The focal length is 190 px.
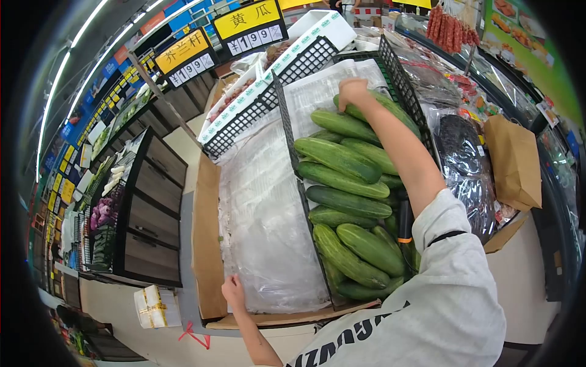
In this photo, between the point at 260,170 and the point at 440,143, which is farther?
the point at 260,170

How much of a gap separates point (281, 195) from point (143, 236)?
1.50 m

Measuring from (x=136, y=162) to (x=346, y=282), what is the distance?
6.410ft

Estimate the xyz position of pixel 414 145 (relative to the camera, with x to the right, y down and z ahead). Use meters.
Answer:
(0.172, -0.064, 0.256)

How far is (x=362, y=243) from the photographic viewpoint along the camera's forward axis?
1.352ft

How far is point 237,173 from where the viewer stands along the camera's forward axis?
0.79m

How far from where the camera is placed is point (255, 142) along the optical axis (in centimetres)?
77.2

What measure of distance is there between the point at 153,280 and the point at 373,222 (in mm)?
1760

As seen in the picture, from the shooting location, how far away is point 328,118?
45.3cm

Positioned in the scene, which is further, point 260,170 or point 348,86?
point 260,170

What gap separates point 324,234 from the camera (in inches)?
17.10

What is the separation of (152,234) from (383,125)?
75.25 inches

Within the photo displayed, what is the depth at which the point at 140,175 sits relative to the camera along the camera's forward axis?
1.30 metres

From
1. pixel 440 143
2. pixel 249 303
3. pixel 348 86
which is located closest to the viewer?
pixel 348 86

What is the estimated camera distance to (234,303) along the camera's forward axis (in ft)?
1.32

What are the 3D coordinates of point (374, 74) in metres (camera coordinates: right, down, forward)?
(0.234, -0.377, 0.526)

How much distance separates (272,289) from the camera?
0.43 m

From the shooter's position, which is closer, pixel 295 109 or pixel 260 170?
pixel 295 109

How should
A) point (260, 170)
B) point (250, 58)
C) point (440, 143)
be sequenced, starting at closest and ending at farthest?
point (440, 143) < point (260, 170) < point (250, 58)

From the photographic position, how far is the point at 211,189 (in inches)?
29.71

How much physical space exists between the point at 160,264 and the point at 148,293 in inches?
13.36

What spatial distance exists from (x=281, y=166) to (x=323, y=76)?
13.22 inches

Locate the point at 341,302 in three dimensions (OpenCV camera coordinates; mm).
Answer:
(108, 352, 488)
